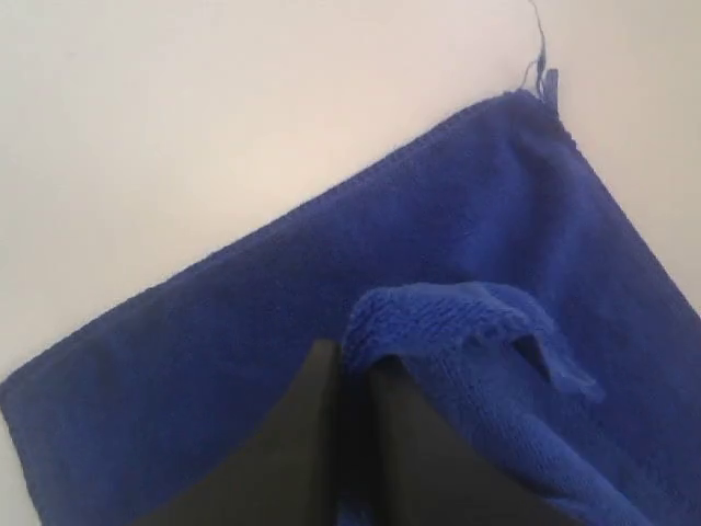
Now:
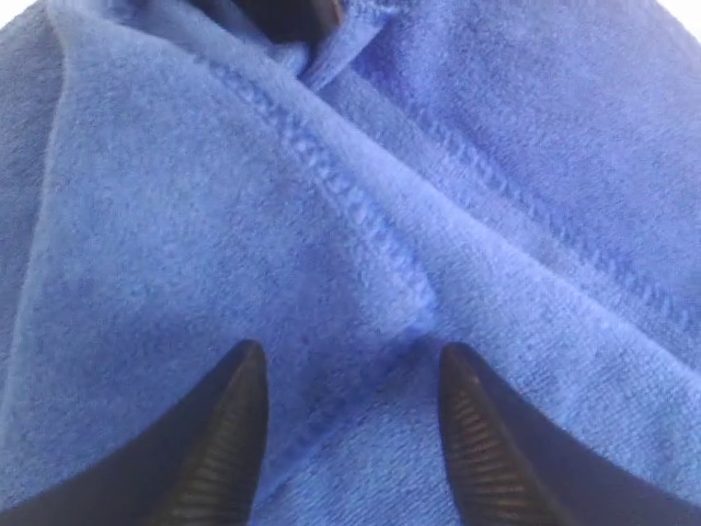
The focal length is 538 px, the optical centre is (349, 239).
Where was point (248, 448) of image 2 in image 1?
on the gripper
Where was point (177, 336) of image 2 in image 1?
out of view
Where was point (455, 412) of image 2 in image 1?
on the gripper
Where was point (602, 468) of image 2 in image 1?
on the gripper
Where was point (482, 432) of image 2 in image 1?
on the gripper
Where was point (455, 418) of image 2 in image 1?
on the gripper
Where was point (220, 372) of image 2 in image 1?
on the gripper
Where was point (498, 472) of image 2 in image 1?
on the gripper
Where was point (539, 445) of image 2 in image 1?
on the gripper
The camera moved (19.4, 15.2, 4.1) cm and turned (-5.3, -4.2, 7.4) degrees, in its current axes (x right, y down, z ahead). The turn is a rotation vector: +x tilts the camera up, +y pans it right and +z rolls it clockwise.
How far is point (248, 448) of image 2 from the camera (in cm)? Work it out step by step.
Same point in image 1: it moves with the camera, so can't triangulate
Estimated depth: about 10.2 cm
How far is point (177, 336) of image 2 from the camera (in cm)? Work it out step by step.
Same point in image 1: out of view, so can't triangulate
Estimated depth: about 13.1 cm
